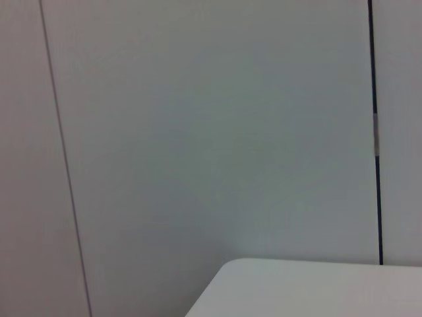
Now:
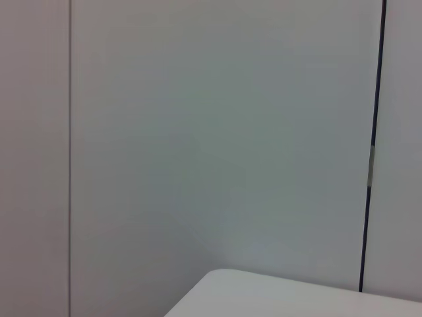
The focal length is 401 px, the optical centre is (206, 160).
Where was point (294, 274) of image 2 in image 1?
[311, 254]
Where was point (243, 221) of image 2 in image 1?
[252, 208]
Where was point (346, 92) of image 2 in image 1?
[340, 61]
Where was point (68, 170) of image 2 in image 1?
[68, 180]
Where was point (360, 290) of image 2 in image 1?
[380, 262]
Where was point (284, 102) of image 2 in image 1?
[277, 80]
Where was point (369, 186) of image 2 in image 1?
[377, 155]
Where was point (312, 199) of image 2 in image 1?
[319, 176]
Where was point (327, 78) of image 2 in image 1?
[318, 49]
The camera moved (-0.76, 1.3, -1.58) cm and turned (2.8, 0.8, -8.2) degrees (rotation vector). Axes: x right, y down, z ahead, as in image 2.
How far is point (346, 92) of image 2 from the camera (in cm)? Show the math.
In image 1: (340, 61)
Lens distortion: small
Without the rotation = (340, 61) rotated by (-2.8, -0.8, 8.2) degrees = (344, 101)
Disparity in y = 101 - 92 = 9 px, too small to triangulate
Estimated depth ≈ 45.2 cm
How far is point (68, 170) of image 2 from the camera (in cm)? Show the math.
In image 1: (68, 180)
Lens distortion: small
Without the rotation = (68, 180) rotated by (-2.8, -0.8, 8.2) degrees = (59, 179)
Disparity in x = 59 - 68 = -9 px, too small to triangulate
Estimated depth ≈ 58.6 cm
